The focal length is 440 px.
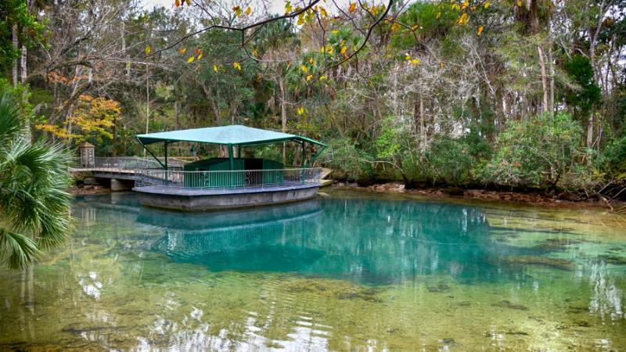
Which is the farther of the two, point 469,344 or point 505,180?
point 505,180

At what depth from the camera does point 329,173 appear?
28922 mm

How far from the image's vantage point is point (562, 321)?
20.1 ft

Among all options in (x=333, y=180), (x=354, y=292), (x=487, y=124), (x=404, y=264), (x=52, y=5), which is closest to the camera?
(x=354, y=292)

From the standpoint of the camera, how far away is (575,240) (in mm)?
12312

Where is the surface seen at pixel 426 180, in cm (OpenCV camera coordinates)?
(658, 25, 2544)

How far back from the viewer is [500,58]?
22.0 m

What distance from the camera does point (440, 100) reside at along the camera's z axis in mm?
23594

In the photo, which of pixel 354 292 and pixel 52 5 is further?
pixel 52 5

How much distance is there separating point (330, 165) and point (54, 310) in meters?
23.6

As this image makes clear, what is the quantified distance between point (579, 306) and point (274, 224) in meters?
9.86

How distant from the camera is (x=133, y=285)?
7.59 metres

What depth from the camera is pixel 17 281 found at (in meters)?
7.41

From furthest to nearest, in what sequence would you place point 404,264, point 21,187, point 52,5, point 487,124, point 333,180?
point 333,180, point 487,124, point 52,5, point 404,264, point 21,187

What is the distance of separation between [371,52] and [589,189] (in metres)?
12.8

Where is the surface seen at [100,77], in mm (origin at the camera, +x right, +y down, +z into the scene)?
(-10132, -4721, 20984)

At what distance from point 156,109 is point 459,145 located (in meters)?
22.7

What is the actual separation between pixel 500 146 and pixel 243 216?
40.6 ft

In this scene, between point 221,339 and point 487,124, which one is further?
point 487,124

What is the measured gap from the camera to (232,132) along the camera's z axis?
18.6 metres

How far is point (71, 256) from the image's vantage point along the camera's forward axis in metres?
9.64

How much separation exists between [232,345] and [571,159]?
1938 cm

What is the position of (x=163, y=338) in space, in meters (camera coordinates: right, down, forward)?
(-1.81, 1.96, 5.32)
